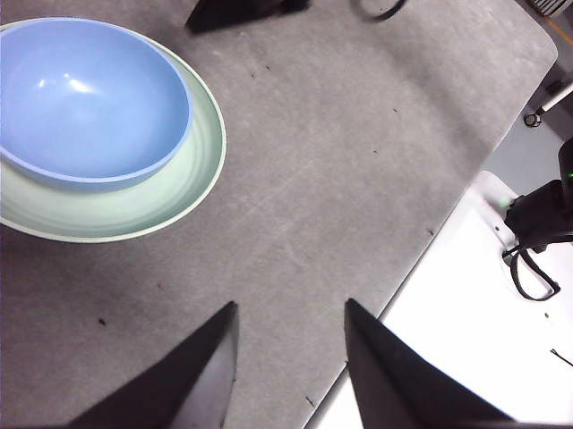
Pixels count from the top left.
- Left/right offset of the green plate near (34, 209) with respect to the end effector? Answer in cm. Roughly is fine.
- Roughly 16 cm left.
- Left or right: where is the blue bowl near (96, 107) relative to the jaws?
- left
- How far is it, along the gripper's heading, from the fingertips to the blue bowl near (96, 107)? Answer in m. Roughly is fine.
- 0.23 m ahead.
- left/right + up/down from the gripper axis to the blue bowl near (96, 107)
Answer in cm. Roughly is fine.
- Move 16 cm left and 4 cm up.
